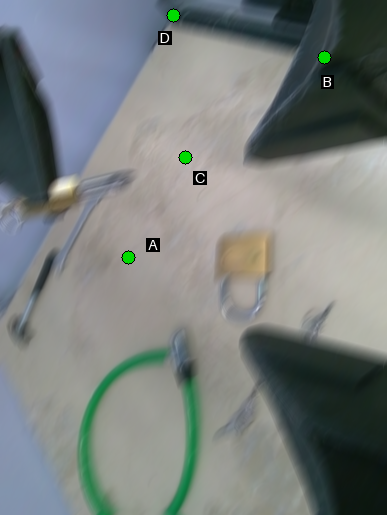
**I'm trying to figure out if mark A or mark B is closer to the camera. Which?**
mark B

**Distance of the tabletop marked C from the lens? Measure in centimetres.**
51.4

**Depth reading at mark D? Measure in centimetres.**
60.9

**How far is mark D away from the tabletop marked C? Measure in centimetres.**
31.7

